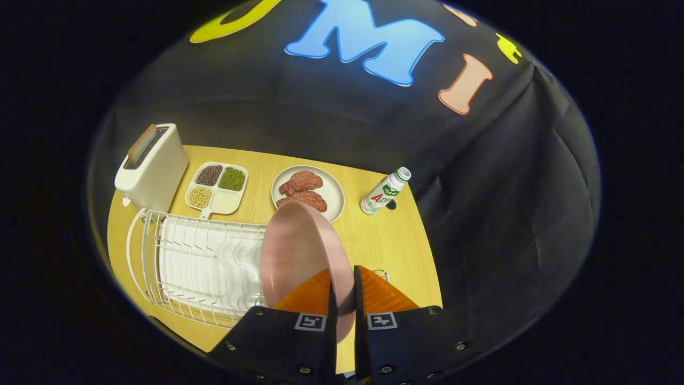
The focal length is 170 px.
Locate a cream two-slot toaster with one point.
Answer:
(152, 166)

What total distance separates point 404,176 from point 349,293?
1.158 feet

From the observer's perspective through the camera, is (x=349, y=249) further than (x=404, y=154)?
No

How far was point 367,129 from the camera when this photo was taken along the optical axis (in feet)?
1.684

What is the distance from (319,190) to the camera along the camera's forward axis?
50.4 centimetres

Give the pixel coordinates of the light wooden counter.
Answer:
(396, 240)

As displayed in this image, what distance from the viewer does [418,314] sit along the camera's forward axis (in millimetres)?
63

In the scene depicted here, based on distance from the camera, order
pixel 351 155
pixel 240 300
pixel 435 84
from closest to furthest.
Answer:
pixel 240 300 → pixel 435 84 → pixel 351 155

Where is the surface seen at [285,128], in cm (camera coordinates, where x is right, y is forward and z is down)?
(-18.6, 46.7, -24.6)

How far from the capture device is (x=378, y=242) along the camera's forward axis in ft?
1.603

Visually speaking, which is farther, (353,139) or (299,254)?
(353,139)

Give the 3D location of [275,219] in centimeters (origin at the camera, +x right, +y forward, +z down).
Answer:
(-9.2, 21.3, 3.0)

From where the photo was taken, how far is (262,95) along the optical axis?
0.349 meters

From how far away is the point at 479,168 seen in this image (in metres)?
0.632

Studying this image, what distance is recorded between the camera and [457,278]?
65.5cm

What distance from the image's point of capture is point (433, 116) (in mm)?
481

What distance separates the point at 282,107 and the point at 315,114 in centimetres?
9.7

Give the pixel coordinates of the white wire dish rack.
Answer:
(198, 261)

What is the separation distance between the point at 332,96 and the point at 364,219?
0.417 m

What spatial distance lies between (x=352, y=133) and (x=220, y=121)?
430mm
